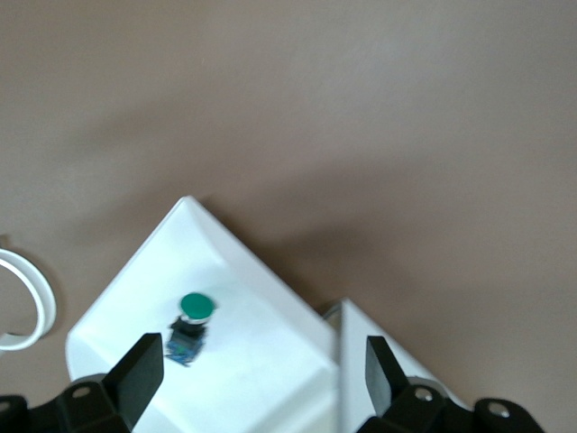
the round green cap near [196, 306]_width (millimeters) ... 36
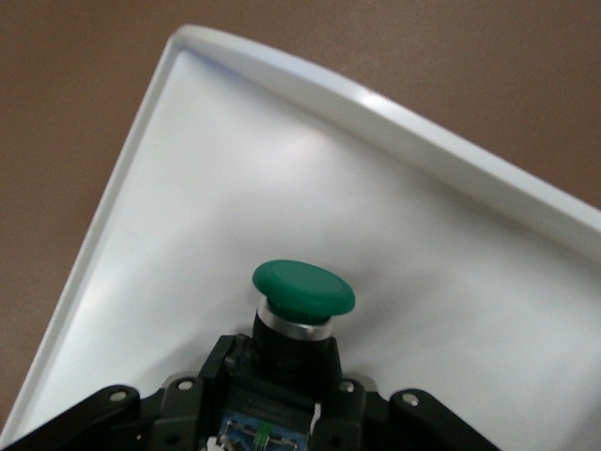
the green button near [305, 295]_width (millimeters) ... 36
